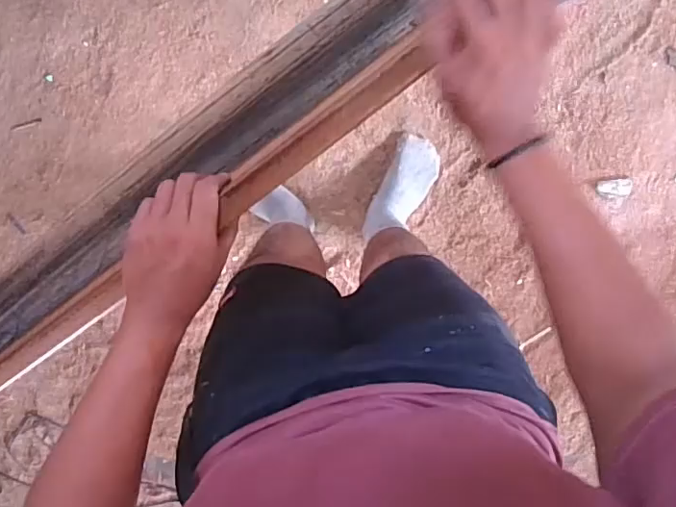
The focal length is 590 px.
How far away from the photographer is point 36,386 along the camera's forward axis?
61.38 inches

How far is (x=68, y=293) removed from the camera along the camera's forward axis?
65.7 cm

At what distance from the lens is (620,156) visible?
1.352 meters

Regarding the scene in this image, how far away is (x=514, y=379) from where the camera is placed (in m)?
0.623

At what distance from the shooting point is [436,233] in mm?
1410

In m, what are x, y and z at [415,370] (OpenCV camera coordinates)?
(0.081, 0.122, 0.604)

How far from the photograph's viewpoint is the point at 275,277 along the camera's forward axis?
35.35 inches

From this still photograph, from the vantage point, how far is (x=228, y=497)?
14.83 inches

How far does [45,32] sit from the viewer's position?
47.01 inches

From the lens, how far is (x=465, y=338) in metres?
0.639

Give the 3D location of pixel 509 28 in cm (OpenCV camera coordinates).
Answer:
(14.3, -17.7, 44.2)
